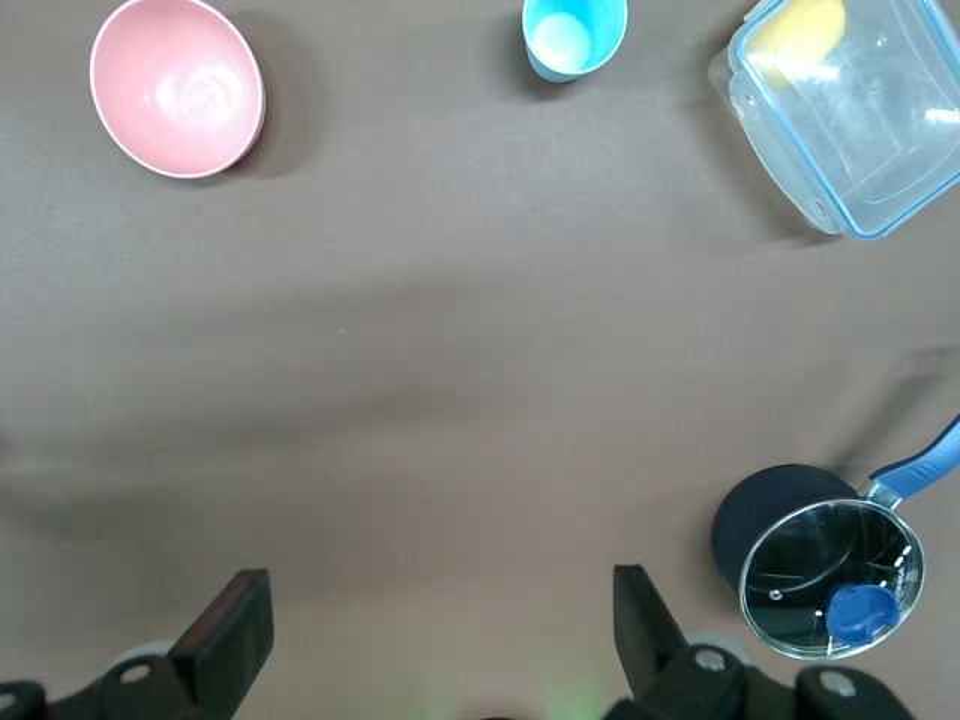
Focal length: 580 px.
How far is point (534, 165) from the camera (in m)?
0.525
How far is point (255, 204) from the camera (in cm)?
53.2
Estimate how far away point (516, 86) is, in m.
0.508
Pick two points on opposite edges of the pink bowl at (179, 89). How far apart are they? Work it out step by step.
True size: about 13.4 cm
Edges: (90, 90), (264, 90)
Size in the image = 264 - 90 = 174 px
